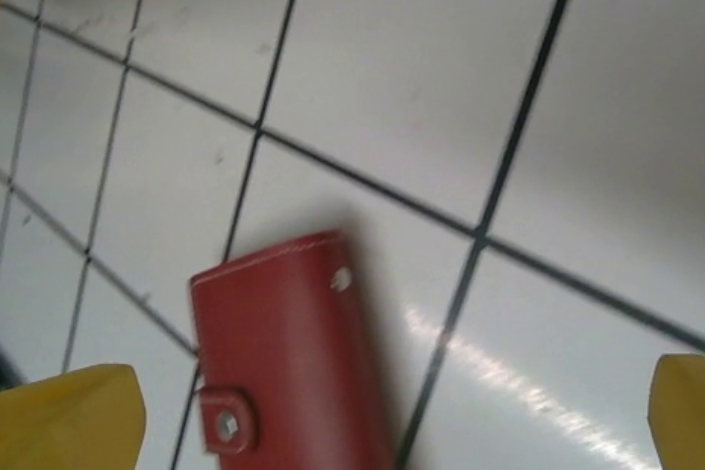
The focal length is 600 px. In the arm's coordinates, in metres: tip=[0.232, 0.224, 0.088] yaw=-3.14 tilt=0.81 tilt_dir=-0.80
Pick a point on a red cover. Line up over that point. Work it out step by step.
Red cover: at (291, 405)
Where the gripper would land: (570, 319)
Gap right in the picture ≈ -0.081 m
Gap up in the picture ≈ -0.030 m
Picture right, in the arm's axes = (cos(yaw), sin(yaw)) = (cos(-3.14), sin(-3.14)) = (-1.000, -0.002)
Picture up, in the arm's axes = (-sin(yaw), cos(yaw)) = (0.002, -1.000)
Move = gap right × picture right + gap up × picture up = -0.081 × (-1.000, -0.002) + (-0.030) × (0.002, -1.000) = (0.081, 0.030) m
Goal = tip + move = (0.232, 0.224) + (0.081, 0.030) = (0.313, 0.254) m
Length of the move = √(0.081² + 0.030²) = 0.086 m
Lined up before moving (within 0.02 m)? 0.086 ≥ 0.02, so no
